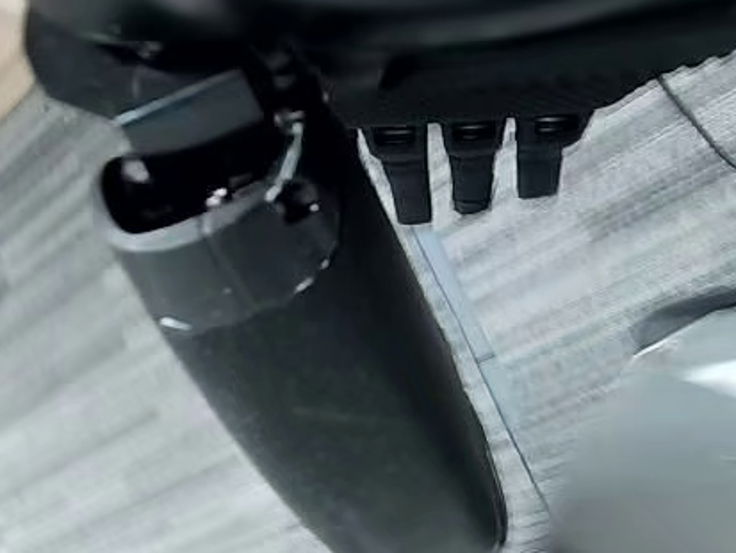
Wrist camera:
The distance between the lens and pixel [186, 511] is 880 millimetres.
Along the camera's viewing axis, pixel [581, 321] is 560 millimetres out.
Going straight from pixel [581, 321] to pixel [419, 396] covers 538 millimetres.
Pixel [186, 511] and pixel [389, 434] sit about 926 millimetres from each other.
The z-distance from the camera to pixel [419, 396] is 70 millimetres.
